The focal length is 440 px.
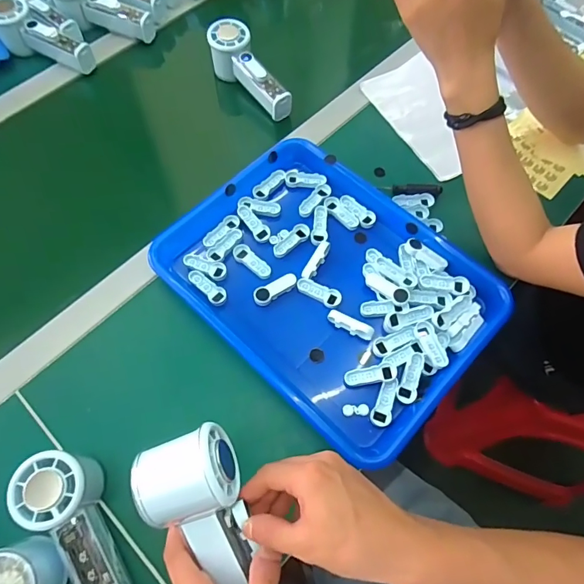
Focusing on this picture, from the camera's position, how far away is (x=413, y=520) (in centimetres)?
28.8

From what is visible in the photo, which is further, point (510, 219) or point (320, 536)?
point (510, 219)

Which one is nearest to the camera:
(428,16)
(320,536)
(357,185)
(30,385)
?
(320,536)

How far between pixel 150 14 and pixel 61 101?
181mm

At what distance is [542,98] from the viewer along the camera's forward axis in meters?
0.502

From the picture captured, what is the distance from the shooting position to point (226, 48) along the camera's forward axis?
0.581 m

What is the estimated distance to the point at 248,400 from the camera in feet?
1.529

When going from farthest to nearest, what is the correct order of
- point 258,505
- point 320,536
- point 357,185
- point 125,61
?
point 125,61 → point 357,185 → point 258,505 → point 320,536

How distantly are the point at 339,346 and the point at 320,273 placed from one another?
8.6cm

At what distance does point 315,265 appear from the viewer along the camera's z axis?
0.484 metres

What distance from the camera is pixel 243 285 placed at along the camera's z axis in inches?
19.36

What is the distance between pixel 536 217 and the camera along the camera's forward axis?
1.411ft

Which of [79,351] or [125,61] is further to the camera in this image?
[125,61]

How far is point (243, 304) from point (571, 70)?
442 millimetres

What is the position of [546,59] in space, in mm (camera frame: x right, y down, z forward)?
(272, -248, 467)

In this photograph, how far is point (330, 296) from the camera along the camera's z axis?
481 millimetres

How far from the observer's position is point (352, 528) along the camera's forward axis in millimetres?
275

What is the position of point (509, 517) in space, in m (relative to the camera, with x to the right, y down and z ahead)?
(0.599, 0.620, 1.203)

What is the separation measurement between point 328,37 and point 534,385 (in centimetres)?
114.5

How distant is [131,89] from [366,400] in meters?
0.608

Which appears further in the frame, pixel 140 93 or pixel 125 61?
pixel 140 93

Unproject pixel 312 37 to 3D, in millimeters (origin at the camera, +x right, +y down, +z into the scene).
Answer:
(62, -759, 1303)

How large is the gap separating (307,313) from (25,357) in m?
0.296
